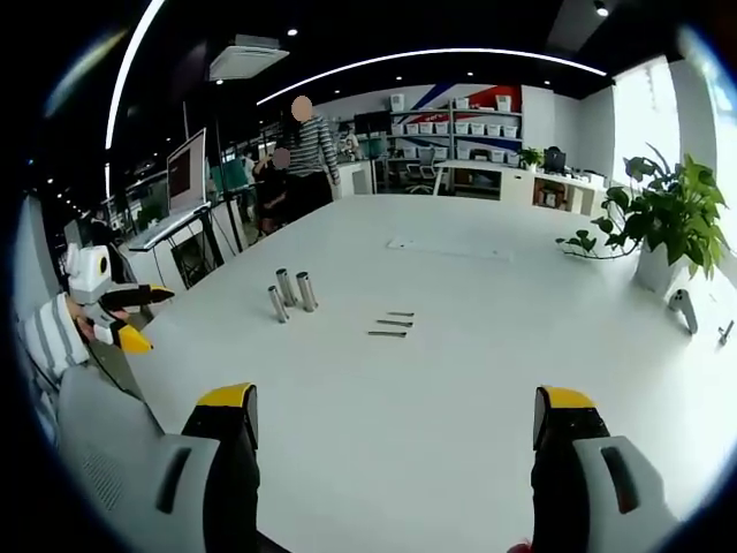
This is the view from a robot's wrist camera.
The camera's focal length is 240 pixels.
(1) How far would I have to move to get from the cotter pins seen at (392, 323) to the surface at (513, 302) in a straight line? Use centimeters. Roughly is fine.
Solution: 20
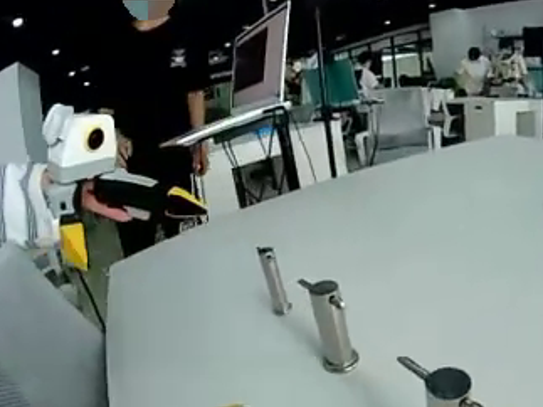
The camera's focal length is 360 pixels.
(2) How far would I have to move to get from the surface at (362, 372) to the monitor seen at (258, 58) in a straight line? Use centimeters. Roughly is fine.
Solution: 82
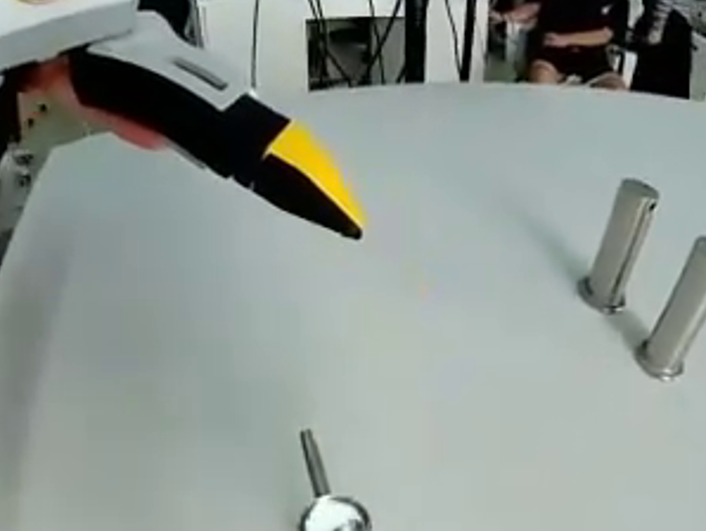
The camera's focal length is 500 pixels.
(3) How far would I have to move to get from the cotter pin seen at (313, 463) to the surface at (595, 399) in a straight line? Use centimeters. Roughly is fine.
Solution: 12
